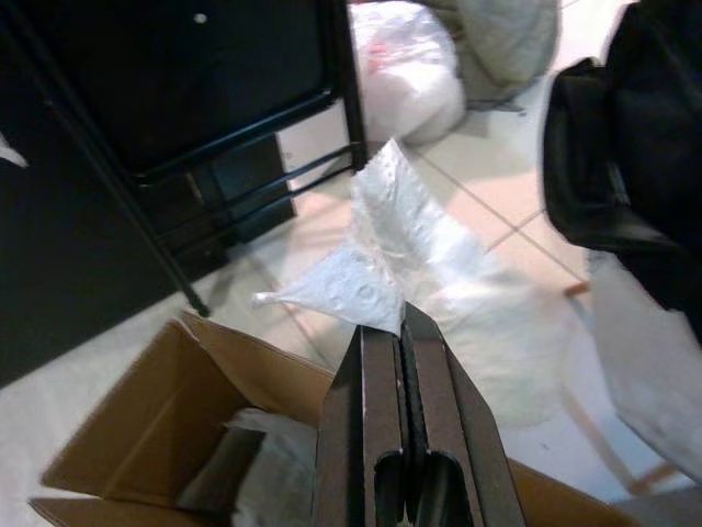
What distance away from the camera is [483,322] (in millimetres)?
130

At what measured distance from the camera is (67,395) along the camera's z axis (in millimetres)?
852

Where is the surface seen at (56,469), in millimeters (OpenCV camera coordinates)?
(-248, 178, 377)

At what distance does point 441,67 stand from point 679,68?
64.6cm

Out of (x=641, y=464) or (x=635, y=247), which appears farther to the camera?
(x=641, y=464)

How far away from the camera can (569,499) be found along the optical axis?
12.75 inches

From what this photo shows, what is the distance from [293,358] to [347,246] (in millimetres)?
310

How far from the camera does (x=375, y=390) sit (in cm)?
7.2

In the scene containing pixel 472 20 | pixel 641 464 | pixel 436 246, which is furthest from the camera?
pixel 472 20

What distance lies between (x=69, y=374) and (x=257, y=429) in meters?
0.496

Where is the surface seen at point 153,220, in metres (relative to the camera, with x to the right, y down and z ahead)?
(-0.345, -0.065, 0.780)

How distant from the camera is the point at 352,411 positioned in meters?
0.069

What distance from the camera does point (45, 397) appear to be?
0.852 meters

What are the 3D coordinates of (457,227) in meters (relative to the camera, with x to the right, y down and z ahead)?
(0.034, -0.010, 0.144)

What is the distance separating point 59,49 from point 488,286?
0.579 metres

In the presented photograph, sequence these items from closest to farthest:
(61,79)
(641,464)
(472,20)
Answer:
(61,79) → (641,464) → (472,20)

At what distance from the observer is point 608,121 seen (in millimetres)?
496

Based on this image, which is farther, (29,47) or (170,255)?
(170,255)

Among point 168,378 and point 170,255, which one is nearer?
point 168,378

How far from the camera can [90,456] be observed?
16.00 inches

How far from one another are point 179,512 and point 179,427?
0.105 m

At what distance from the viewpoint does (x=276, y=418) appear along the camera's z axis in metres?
0.613

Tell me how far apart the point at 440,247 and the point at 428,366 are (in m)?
0.064
